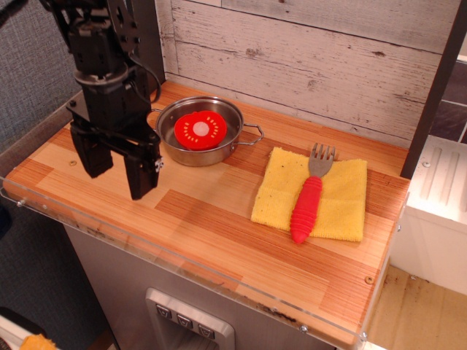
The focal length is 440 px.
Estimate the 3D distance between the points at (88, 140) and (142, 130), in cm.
6.5
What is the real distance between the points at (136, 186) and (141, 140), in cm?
4.6
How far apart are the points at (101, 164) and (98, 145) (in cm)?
1.9
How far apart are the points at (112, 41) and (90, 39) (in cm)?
1.5
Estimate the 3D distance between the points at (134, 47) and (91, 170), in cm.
12.6
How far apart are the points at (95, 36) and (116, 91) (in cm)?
4.5
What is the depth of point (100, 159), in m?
0.411
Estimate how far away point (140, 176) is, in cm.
36.1
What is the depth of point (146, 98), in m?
0.372
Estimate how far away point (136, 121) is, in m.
0.366
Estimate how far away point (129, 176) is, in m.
0.368
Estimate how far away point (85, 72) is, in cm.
32.9
